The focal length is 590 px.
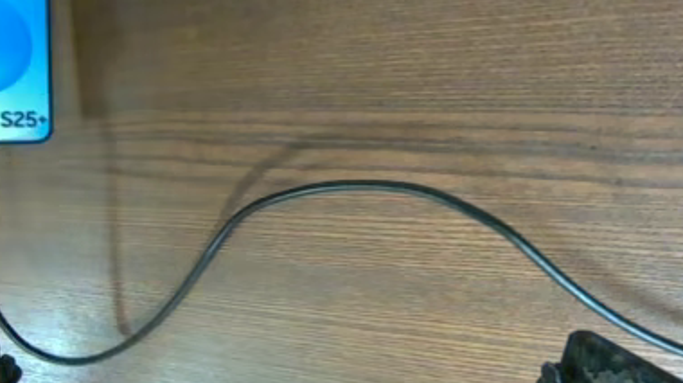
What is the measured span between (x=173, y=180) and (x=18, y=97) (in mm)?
97

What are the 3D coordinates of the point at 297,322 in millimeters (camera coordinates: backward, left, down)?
(-304, 23, 66)

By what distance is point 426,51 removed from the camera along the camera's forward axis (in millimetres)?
266

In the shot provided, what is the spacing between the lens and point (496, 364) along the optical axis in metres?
0.276

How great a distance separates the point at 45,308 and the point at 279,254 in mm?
169

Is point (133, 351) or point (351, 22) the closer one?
point (351, 22)

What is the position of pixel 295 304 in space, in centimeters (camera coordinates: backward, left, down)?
(-30.3, 2.4, 5.7)

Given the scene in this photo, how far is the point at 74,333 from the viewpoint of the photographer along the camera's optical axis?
35.2 centimetres

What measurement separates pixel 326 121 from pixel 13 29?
0.593ft

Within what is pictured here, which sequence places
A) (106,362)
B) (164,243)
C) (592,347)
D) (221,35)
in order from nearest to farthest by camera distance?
(592,347), (221,35), (164,243), (106,362)

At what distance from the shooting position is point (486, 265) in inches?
10.69

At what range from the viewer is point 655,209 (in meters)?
0.248

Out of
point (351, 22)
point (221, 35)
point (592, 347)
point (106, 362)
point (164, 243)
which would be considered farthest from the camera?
point (106, 362)

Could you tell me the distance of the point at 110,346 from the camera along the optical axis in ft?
1.130

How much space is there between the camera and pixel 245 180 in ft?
0.993

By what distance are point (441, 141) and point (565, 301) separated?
3.37 inches

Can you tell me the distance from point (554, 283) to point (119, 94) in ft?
0.799

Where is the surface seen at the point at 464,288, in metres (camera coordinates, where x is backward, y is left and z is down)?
(-0.276, -0.055, 0.043)

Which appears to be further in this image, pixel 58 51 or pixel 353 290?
pixel 58 51

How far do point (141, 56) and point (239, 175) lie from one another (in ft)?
0.293

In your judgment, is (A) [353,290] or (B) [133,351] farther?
(B) [133,351]

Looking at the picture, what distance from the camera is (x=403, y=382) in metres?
0.291

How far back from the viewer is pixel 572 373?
0.097 meters
